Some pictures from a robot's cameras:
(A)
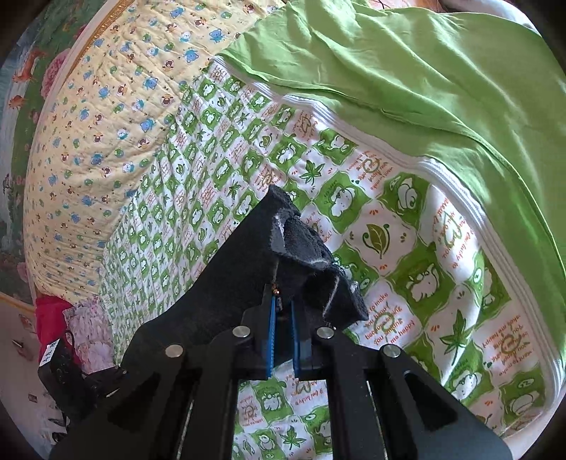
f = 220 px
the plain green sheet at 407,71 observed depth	15.2 centimeters
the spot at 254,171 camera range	26.7 centimeters
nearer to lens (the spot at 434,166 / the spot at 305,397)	the spot at 434,166
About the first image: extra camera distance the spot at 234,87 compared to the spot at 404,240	21.5 centimeters
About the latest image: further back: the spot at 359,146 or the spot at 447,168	the spot at 359,146
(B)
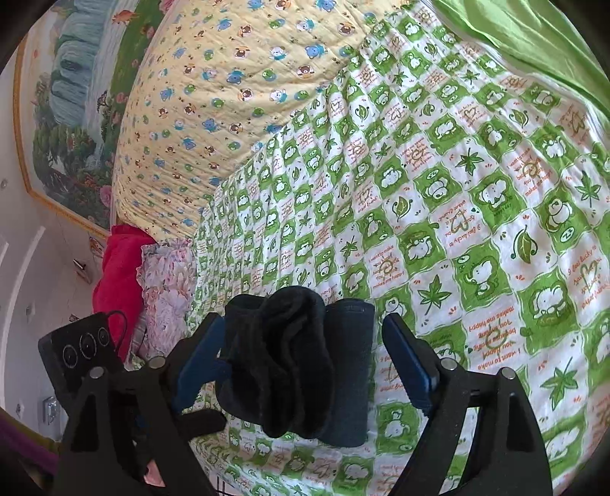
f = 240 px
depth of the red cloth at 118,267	67.5 centimeters
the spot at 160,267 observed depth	70.5 centimeters
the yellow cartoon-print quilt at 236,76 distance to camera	35.3 centimeters
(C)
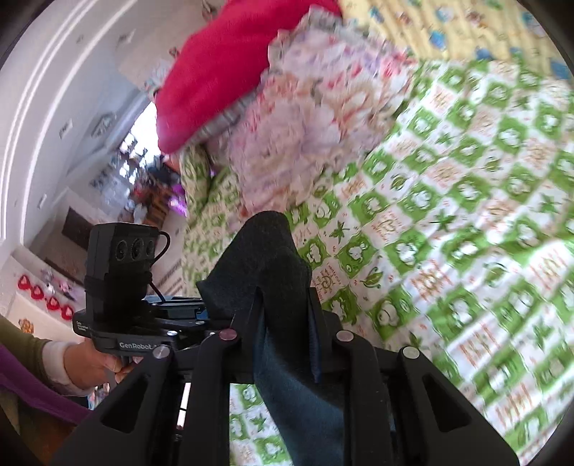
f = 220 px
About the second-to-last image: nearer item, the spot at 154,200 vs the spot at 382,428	the spot at 382,428
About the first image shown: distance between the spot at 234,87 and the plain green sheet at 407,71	32.2 centimeters
